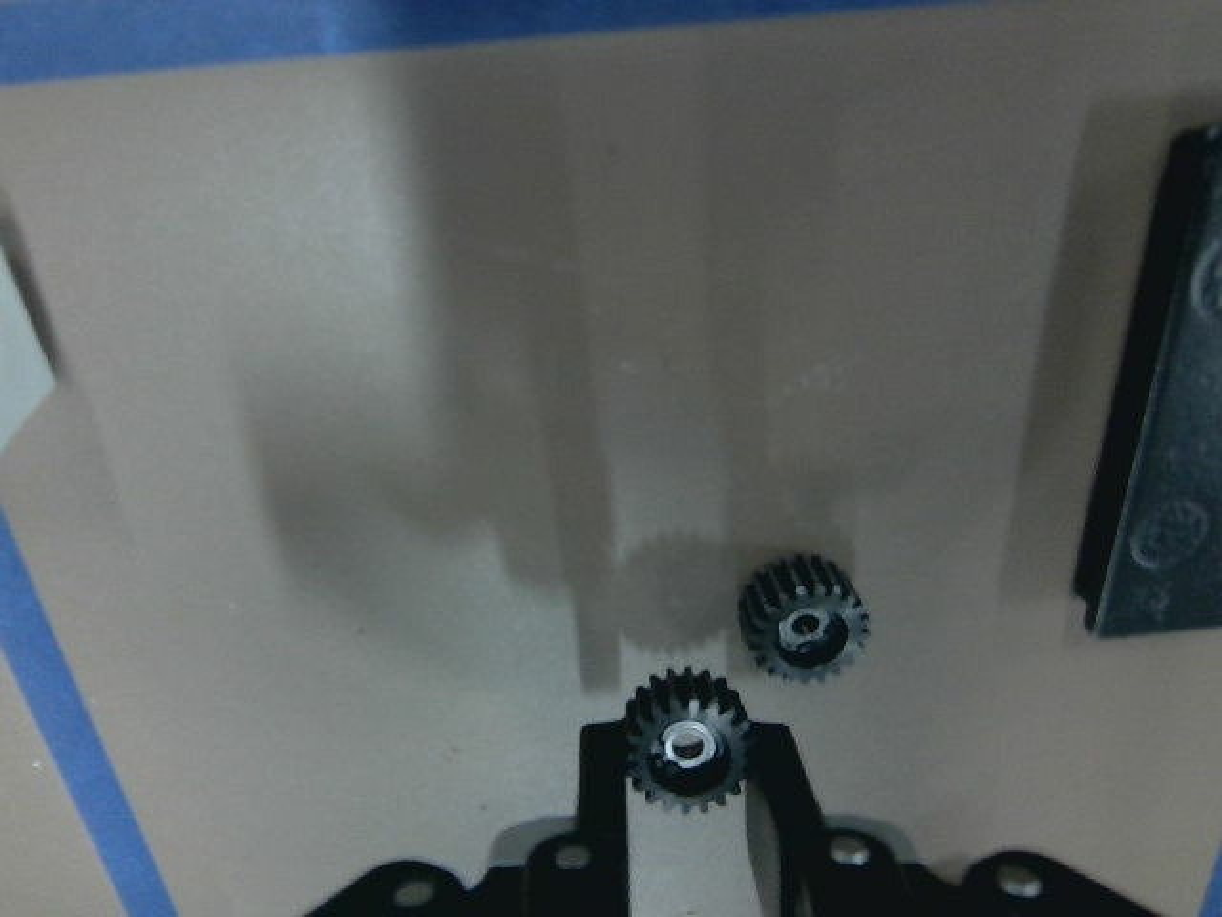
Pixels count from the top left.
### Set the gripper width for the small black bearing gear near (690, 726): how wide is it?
about 20 millimeters

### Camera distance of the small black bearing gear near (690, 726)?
about 151 millimeters

